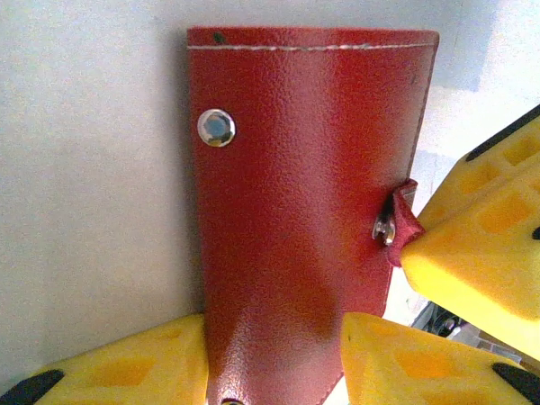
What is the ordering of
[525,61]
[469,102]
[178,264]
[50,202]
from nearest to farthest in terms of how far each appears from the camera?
[50,202]
[178,264]
[469,102]
[525,61]

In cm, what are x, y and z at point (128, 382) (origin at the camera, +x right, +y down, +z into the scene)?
(-2.6, 3.3, 6.5)

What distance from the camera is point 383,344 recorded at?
72 mm

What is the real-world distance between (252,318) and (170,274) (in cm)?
2.1

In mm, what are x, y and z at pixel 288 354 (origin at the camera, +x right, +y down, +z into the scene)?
(5, 38, 88)

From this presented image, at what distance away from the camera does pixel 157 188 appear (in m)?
0.068

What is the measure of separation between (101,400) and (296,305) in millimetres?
43

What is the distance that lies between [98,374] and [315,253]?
0.159 ft

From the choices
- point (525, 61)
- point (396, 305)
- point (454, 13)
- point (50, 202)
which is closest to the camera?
point (50, 202)

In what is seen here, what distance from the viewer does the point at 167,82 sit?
62 mm

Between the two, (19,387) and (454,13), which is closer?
(19,387)

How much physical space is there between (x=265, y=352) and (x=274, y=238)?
0.103 feet

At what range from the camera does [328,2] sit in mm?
85

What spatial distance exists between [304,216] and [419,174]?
118 mm

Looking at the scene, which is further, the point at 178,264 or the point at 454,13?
the point at 454,13

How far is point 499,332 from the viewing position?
0.281 ft

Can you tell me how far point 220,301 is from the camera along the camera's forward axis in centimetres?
7.7

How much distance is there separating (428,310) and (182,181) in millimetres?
286

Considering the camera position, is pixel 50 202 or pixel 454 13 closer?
pixel 50 202

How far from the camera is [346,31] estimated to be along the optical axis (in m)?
0.063

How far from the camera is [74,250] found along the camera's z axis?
0.198 ft

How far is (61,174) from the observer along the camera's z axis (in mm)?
55

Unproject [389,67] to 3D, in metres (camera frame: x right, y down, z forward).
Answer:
(0.025, -0.029, 0.074)
